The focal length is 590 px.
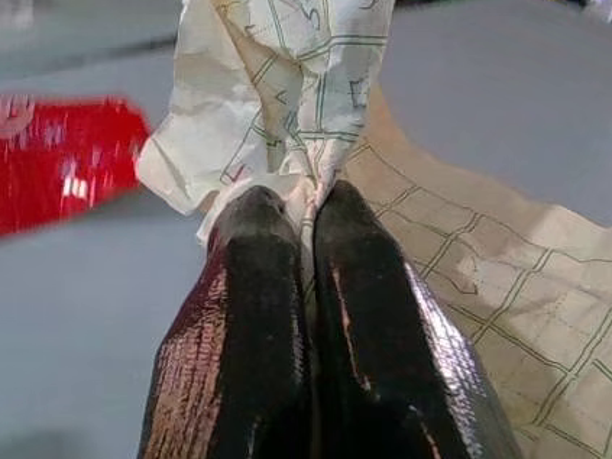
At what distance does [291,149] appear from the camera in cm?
10.5

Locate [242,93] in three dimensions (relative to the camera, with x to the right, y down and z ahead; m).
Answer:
(-0.014, -0.029, 0.123)

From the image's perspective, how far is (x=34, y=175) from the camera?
230 millimetres

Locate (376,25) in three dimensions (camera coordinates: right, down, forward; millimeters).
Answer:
(11, -33, 95)

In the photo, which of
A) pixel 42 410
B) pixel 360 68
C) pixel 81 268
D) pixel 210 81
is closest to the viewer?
pixel 360 68

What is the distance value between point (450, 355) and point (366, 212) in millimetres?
26

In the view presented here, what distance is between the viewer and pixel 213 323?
63 mm

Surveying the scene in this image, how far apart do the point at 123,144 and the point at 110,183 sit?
0.019 metres

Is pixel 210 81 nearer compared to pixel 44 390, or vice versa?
pixel 210 81

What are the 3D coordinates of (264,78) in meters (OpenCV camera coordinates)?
(-0.009, -0.031, 0.119)

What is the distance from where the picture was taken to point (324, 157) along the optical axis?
3.80 inches

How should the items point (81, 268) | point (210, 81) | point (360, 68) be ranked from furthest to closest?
1. point (81, 268)
2. point (210, 81)
3. point (360, 68)

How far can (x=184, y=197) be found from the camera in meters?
0.139

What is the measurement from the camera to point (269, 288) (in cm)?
6.5

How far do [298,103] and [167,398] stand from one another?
6.8cm

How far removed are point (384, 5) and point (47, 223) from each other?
0.184 m

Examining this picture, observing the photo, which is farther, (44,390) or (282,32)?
(44,390)

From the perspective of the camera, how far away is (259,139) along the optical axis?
0.119m

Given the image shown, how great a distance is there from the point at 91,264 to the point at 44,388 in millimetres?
57

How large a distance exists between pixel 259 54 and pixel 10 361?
13.6cm

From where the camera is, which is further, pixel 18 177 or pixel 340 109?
pixel 18 177

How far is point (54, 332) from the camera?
0.198m

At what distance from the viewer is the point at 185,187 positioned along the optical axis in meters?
0.138
